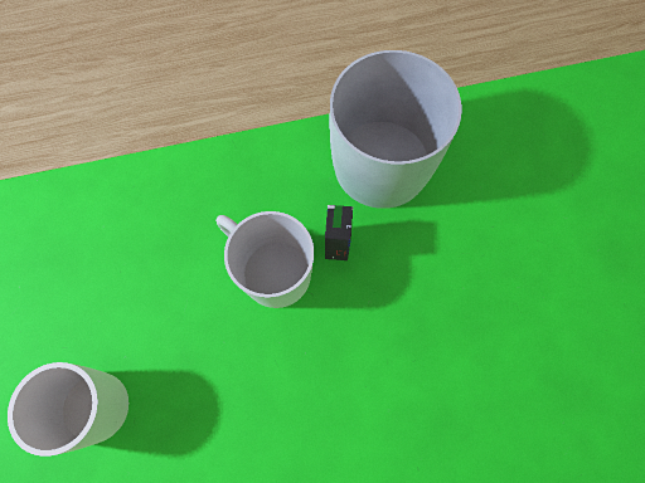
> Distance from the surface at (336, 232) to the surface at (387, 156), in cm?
14.2 centimetres
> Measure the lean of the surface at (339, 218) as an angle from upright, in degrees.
90°
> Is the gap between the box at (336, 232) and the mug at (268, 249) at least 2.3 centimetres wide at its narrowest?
no
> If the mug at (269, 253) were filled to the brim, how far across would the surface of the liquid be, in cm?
7.5 centimetres
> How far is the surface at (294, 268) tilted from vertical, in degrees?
90°
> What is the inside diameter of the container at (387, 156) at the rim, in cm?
11.3 centimetres
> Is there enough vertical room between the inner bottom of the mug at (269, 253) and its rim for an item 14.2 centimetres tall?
no
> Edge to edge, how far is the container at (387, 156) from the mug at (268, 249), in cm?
7.1 centimetres
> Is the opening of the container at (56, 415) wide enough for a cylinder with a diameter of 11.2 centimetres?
no
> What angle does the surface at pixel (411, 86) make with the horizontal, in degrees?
89°
